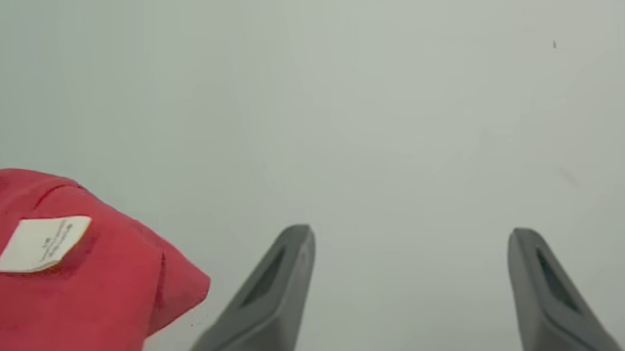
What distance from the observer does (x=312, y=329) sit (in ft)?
2.453

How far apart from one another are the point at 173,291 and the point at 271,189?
47.0cm

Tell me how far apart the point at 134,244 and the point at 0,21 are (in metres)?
0.685

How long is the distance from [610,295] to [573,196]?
153 mm

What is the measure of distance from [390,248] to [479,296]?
143 mm

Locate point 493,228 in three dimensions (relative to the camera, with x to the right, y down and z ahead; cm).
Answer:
(23.6, 6.9, 61.8)

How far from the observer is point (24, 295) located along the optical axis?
22.0 centimetres

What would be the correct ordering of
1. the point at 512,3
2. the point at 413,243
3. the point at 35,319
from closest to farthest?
the point at 35,319
the point at 512,3
the point at 413,243

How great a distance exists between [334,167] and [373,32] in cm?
17.9

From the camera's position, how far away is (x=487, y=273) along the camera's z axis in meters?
0.636

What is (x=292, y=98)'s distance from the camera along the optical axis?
66.4cm

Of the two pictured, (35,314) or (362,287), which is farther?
(362,287)

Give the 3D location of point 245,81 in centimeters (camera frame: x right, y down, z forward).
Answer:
(-8.4, -12.1, 67.9)

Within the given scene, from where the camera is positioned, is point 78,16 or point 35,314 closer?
point 35,314

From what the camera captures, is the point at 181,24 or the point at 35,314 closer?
the point at 35,314

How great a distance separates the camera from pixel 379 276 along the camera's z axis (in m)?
0.689

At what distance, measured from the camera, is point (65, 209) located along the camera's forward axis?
24.4 cm

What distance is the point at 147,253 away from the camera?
0.766 feet

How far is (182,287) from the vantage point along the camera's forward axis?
241mm

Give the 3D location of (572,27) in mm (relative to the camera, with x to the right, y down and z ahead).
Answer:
(296, -173, 530)

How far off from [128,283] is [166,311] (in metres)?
0.025

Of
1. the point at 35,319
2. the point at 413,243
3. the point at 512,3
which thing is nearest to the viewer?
the point at 35,319

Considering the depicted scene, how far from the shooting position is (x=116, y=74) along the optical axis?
0.737 meters
